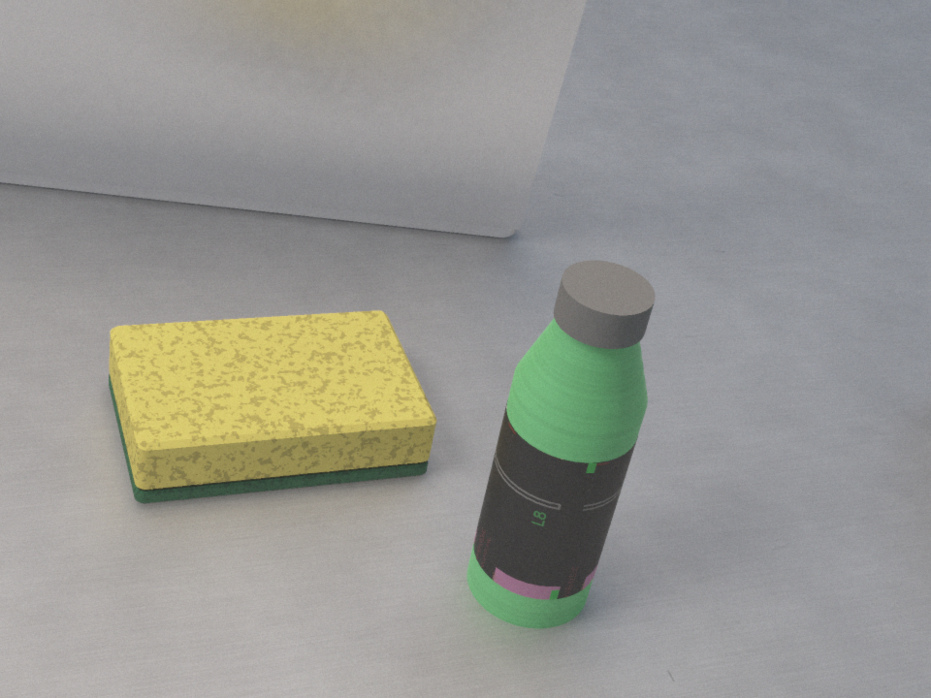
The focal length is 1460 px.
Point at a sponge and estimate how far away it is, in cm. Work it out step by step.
Location: (266, 404)
Edge pixels: (116, 416), (419, 385)
Size in pixels = sqrt((419 - 116)**2 + (416 - 385)**2) = 305 px
Physical size ~ 11.7 cm
Distance from the camera = focal length * physical size / size in pixels = 1460 * 11.7 / 305 = 56.0 cm
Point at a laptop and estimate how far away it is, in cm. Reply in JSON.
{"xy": [288, 105], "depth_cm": 65.3}
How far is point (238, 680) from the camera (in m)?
0.476
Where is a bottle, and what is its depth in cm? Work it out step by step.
Location: (563, 450)
Edge pixels: (500, 428), (629, 460)
Size in pixels = sqrt((629 - 500)**2 + (460 - 428)**2) = 133 px
Physical size ~ 4.4 cm
Distance from the camera = focal length * physical size / size in pixels = 1460 * 4.4 / 133 = 48.3 cm
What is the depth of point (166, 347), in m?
0.562
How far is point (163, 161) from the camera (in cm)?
67.7
